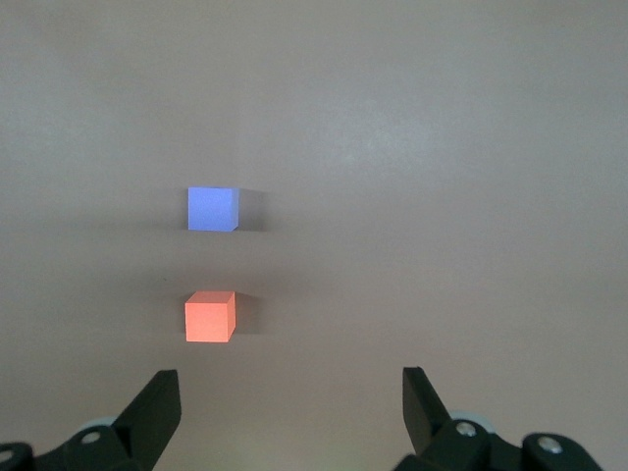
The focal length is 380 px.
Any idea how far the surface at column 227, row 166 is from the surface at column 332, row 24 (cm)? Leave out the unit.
25.6
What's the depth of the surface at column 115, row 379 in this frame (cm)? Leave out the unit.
63.3
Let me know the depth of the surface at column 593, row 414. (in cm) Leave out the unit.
65.3
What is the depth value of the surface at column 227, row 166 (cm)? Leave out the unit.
57.4
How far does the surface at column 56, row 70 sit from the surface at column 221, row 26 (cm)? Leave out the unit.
25.0
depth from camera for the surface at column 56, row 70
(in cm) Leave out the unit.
54.8
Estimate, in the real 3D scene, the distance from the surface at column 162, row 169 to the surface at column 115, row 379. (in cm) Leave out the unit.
36.2
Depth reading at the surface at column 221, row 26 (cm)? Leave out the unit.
54.0
